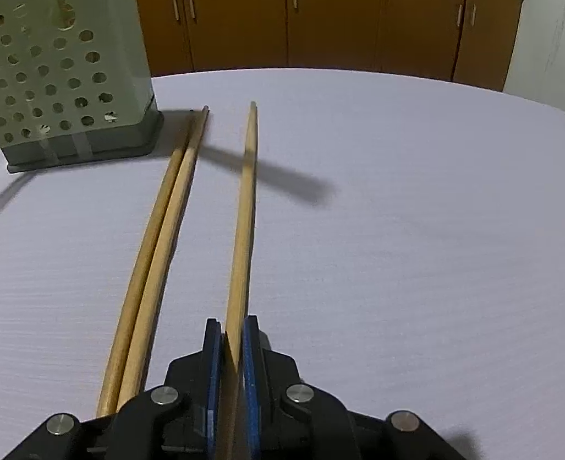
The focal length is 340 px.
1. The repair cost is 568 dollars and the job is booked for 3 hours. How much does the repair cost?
The repair costs 568 dollars.
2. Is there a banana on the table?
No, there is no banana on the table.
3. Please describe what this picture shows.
A black robot gripper is positioned around a thin wooden stick on a pale table, with two more sticks and a greenish-grey container with holes to the left.
4. what depth is point (248,6) at
Report lengths in mm.
1077 millimetres
5. Checking: how far is the holder seen at (52,68) from my camera right now in mm?
153 millimetres
6. What's the distance from my viewpoint to the single stick seen at (244,216) in mm?
173 millimetres
7. How distant is the single stick seen at (244,216) from the holder seen at (52,68) in mm?
150 millimetres
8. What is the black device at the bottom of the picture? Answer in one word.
Gripper
